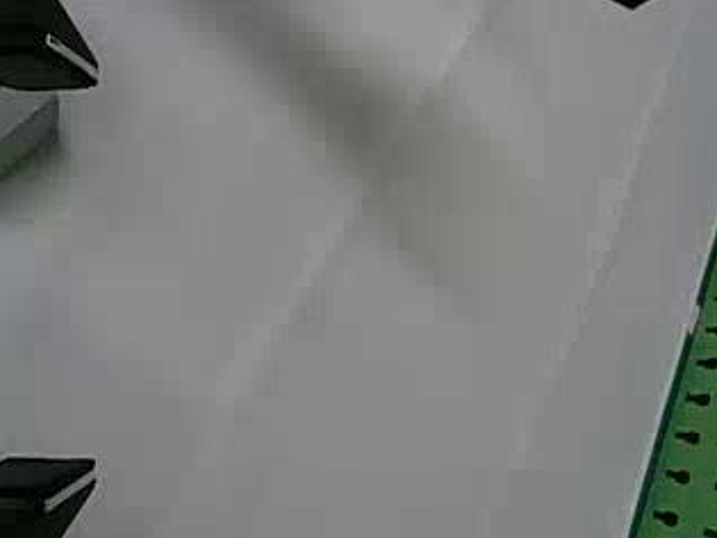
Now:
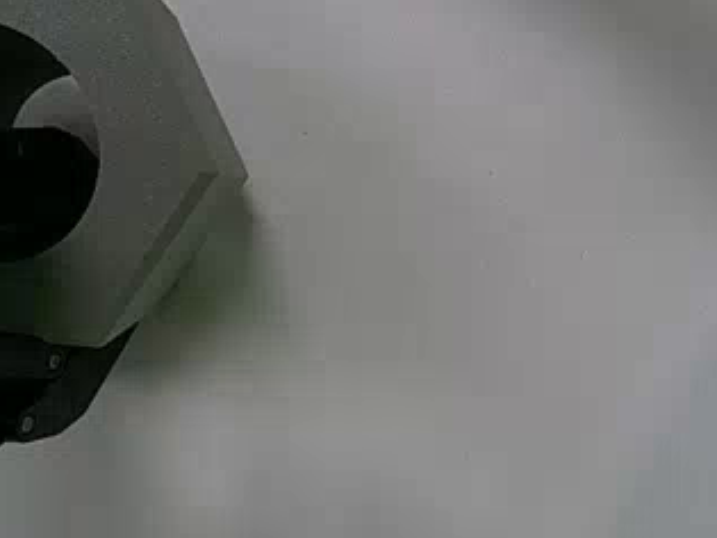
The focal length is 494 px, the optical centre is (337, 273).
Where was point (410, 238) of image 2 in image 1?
[173, 198]
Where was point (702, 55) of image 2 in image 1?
[334, 105]
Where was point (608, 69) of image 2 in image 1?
[285, 109]
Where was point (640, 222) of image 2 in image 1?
[297, 193]
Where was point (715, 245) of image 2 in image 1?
[332, 205]
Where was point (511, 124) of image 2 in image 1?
[230, 136]
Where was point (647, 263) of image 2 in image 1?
[299, 214]
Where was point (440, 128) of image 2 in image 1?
[190, 137]
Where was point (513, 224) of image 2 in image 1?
[230, 192]
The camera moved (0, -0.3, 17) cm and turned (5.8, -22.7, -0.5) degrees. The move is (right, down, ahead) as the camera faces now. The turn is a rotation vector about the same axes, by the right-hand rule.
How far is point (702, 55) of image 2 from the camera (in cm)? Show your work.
Match in image 1: (334, 105)
Lens distortion: small
Corrected for the turn = (334, 105) rotated by (-5.8, 22.7, 0.5) degrees = (539, 150)
Disparity in x = 539 − 702 = -163 px
Pixels from centre = 539 − 337 = 202 px
Depth = (focal length × move right − pixels from centre × move ahead) / disparity = (494 × 0 − 202 × 17) / (-163) = (0 − 3434) / (-163) = -3434 / (-163) = 21.1 cm
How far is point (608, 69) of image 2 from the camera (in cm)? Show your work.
Match in image 1: (285, 109)
Lens distortion: small
Corrected for the turn = (285, 109) rotated by (-5.8, 22.7, 0.5) degrees = (485, 159)
Disparity in x = 485 − 608 = -123 px
Pixels from centre = 485 − 337 = 148 px
Depth = (focal length × move right − pixels from centre × move ahead) / disparity = (494 × 0 − 148 × 17) / (-123) = (0 − 2516) / (-123) = -2516 / (-123) = 20.5 cm
